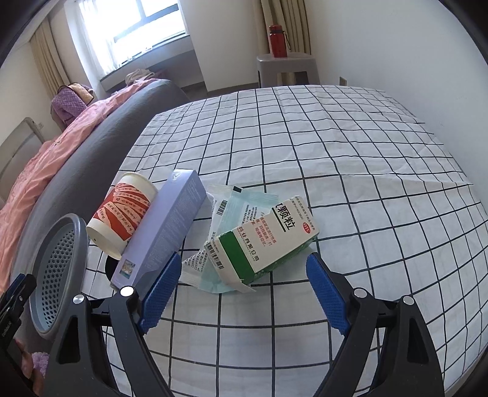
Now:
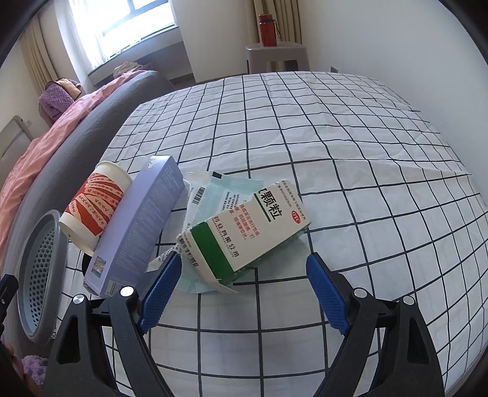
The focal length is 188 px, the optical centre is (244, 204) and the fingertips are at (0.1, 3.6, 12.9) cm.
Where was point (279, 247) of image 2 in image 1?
[292, 254]
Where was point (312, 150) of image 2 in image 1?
[322, 166]
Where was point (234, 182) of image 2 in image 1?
[252, 195]
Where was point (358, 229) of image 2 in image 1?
[361, 239]
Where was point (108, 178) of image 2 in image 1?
[135, 188]
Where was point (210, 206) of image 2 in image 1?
[232, 217]
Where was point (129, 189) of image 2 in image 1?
[156, 199]
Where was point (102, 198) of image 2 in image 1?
[131, 207]
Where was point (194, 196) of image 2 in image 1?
[217, 208]
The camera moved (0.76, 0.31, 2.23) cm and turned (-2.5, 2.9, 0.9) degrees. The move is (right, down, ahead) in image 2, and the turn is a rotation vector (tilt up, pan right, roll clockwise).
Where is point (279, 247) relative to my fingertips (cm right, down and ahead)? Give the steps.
Match in image 1: (292, 254)
Lens distortion: small
Corrected for the turn = (292, 254) rotated by (2.5, -2.9, -0.9) degrees = (282, 244)
Parallax in x = 282 - 279 = 3 px, too small to triangulate
Estimated depth ≈ 14.9 cm
Right of the camera ≈ 2.9 cm
Down from the camera ≈ 3.5 cm
Offset = (right, down, depth) - fingertips = (2.9, 3.5, 14.9) - (0.1, 3.6, 12.9) = (2.8, -0.1, 2.0) cm
Between the fingers? no
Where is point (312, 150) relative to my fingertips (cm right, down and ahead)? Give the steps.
Match in image 1: (322, 166)
Lens distortion: small
Corrected for the turn = (322, 166) rotated by (2.5, -2.9, -0.9) degrees = (311, 157)
Parallax in y = 157 - 150 = 7 px, too small to triangulate
Estimated depth ≈ 19.7 cm
Right of the camera ≈ 7.8 cm
Down from the camera ≈ -6.2 cm
Offset = (right, down, depth) - fingertips = (7.8, -6.2, 19.7) - (0.1, 3.6, 12.9) = (7.7, -9.8, 6.8) cm
Between the fingers? no
